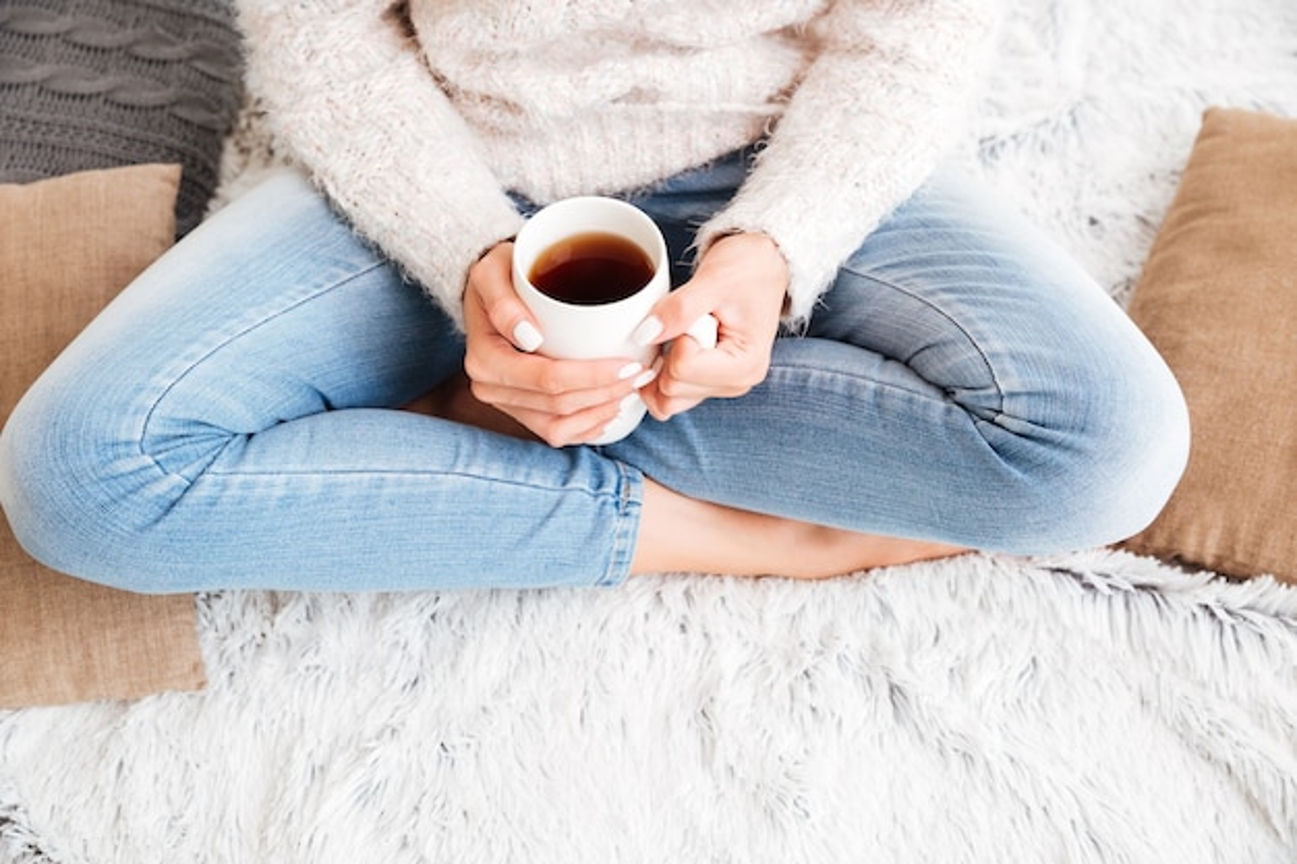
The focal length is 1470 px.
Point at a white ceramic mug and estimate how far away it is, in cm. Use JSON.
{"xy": [601, 315], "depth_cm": 74.2}
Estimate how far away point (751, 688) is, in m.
0.922
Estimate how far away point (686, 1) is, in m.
0.864
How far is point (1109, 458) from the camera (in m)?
0.852
